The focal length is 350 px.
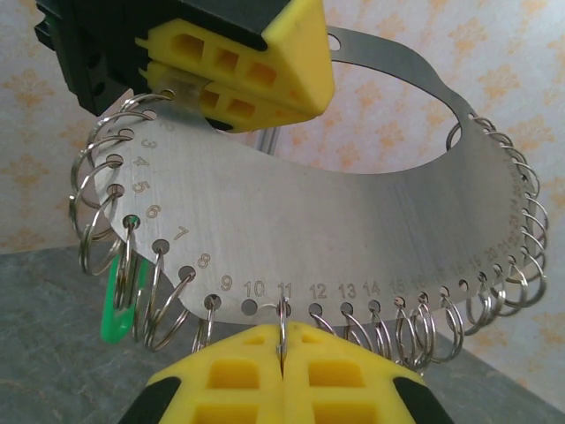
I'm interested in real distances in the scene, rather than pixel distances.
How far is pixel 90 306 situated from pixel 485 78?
0.66 meters

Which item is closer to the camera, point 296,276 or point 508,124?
point 296,276

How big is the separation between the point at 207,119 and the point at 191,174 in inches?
1.54

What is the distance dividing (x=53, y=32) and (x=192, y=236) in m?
0.09

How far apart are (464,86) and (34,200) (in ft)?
2.37

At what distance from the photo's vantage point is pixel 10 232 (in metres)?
0.54

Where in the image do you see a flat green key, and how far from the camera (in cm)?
[119, 305], 9.7 cm

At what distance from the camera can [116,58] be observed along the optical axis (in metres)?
0.12

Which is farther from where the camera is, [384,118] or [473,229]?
[384,118]

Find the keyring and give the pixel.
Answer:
[353, 238]

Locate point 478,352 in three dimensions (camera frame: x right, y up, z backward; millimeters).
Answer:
(317, -236, -563)

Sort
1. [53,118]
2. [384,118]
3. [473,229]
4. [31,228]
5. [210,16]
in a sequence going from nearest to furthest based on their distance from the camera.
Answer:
[210,16] → [473,229] → [53,118] → [31,228] → [384,118]

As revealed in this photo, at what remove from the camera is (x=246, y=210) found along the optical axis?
101 mm

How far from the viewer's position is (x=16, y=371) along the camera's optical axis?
1.073ft

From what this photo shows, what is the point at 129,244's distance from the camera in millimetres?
87

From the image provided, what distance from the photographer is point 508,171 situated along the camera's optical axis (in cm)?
15.3

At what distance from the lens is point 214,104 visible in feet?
0.41

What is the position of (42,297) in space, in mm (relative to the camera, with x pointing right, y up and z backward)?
(-301, -109, -423)

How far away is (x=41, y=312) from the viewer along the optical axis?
15.76 inches
